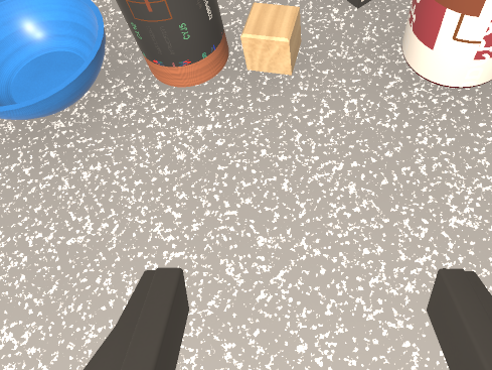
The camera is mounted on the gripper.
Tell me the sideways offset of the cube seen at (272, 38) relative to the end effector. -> Should be 1.2 cm left.
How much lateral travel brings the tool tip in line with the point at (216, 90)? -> That's 4.2 cm left.
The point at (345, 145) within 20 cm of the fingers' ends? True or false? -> True
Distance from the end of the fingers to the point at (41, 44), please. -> Looks like 21.9 cm.
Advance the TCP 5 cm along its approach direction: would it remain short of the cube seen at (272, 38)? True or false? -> True
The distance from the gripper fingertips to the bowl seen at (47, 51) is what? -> About 21.6 cm straight-line.
